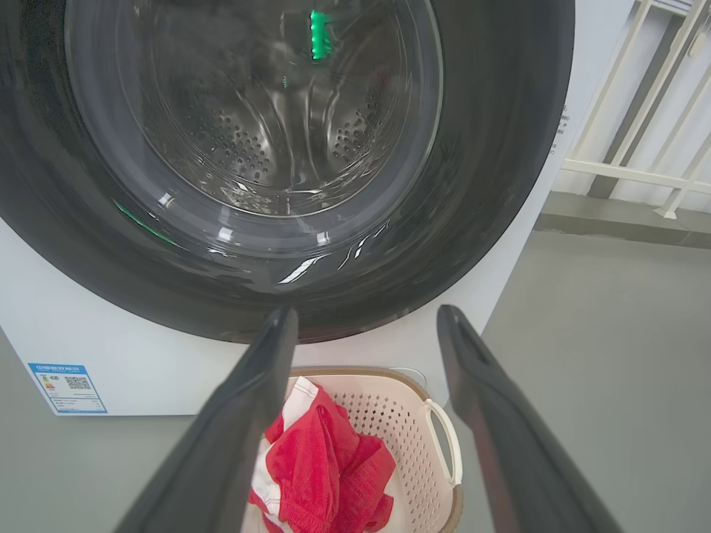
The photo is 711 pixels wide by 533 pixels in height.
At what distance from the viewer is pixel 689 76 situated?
1195 millimetres

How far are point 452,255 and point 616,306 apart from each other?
101.3 centimetres

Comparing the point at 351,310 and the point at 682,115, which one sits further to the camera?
the point at 682,115

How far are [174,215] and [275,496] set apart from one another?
0.355m

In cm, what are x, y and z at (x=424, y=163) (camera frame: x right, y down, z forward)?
(7.1, -10.5, 37.2)

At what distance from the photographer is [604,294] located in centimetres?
114.2

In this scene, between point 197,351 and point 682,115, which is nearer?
point 197,351

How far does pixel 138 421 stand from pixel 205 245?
0.319m

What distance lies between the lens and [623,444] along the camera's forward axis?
66.2 cm

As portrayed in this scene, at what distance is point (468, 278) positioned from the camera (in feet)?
1.421

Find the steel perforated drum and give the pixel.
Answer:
(276, 141)

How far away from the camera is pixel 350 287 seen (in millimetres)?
417

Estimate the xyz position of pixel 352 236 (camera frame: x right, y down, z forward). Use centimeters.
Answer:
(-0.3, -3.4, 41.9)

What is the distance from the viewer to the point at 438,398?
560 mm

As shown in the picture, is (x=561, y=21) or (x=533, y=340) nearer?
(x=561, y=21)

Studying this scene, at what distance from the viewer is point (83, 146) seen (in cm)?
31.4

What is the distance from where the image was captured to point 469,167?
35.3cm

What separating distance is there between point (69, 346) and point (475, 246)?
49.6 centimetres
